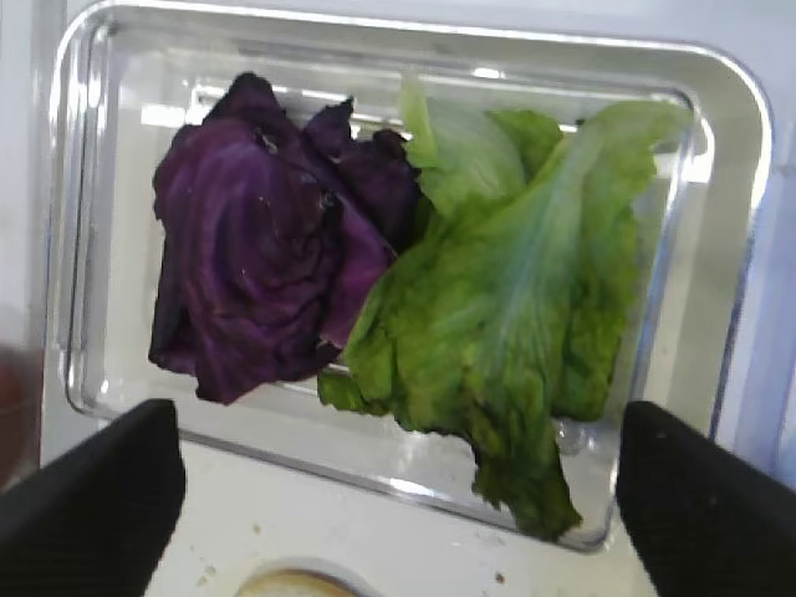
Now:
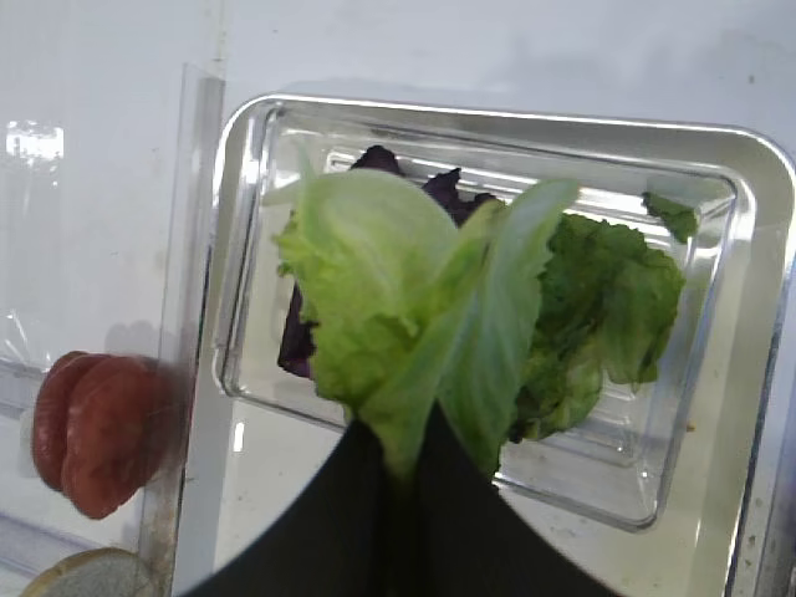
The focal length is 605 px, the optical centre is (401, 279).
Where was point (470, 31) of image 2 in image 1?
out of view
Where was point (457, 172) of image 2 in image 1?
[349, 104]
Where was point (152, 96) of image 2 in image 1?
out of view
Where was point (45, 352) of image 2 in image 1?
out of view
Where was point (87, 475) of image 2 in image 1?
out of view
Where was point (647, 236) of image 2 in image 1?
hidden
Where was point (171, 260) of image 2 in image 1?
[10, 225]
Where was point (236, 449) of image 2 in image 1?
hidden
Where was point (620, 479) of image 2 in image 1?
hidden
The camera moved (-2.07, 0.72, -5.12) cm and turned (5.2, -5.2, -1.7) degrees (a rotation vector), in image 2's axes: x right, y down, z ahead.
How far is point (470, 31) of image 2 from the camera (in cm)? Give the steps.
Match in image 1: out of view, so can't triangulate
Depth by eye ≈ 28.9 cm
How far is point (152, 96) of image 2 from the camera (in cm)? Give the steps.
Match in image 1: out of view, so can't triangulate
Depth by eye ≈ 34.7 cm
